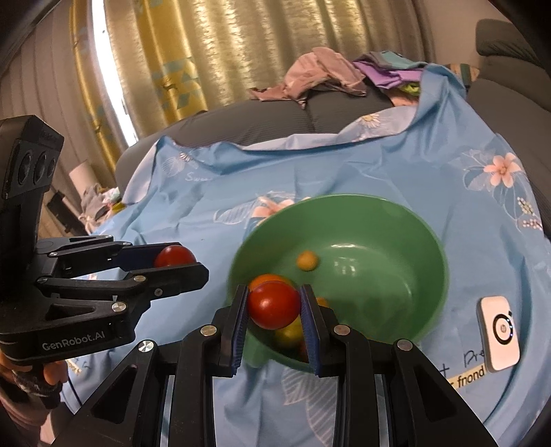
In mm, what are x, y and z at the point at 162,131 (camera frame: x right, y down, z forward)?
(-414, -388, 637)

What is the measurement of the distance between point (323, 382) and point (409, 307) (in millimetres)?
116

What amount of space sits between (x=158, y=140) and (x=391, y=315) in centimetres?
74.4

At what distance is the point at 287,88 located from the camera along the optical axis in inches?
21.45

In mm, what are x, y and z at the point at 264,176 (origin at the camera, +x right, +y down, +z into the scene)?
(-24, -151, 523)

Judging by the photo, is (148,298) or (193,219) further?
(193,219)

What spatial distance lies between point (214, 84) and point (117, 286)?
43.22 inches

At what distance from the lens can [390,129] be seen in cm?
45.6

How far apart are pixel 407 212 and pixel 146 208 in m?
0.645

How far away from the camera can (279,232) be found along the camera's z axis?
259 millimetres

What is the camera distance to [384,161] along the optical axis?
1.434ft

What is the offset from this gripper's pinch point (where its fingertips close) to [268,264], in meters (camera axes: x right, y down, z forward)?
(-0.008, -0.002, 0.126)

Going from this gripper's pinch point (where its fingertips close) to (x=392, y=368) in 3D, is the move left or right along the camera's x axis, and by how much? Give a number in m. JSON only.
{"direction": "right", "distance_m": 0.043}

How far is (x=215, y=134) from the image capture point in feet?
1.912

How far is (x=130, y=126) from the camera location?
886mm

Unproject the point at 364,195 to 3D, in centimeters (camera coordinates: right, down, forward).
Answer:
(10.8, -4.8, 23.5)

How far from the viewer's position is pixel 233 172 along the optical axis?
1.999 feet

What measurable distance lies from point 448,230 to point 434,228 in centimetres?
2.9

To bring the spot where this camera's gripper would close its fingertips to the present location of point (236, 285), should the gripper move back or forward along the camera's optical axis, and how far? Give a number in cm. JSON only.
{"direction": "forward", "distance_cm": 6.5}

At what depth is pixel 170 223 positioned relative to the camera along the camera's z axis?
1.310 ft

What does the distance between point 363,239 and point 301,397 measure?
0.197m

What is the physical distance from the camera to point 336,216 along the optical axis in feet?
0.852

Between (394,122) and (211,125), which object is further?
(211,125)

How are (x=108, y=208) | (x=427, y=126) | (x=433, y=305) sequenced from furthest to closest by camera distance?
(x=108, y=208), (x=427, y=126), (x=433, y=305)

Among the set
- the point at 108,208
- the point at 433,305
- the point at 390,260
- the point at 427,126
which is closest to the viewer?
the point at 433,305

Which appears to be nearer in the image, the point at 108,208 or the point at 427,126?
the point at 427,126

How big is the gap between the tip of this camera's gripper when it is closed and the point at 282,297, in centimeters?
2.4
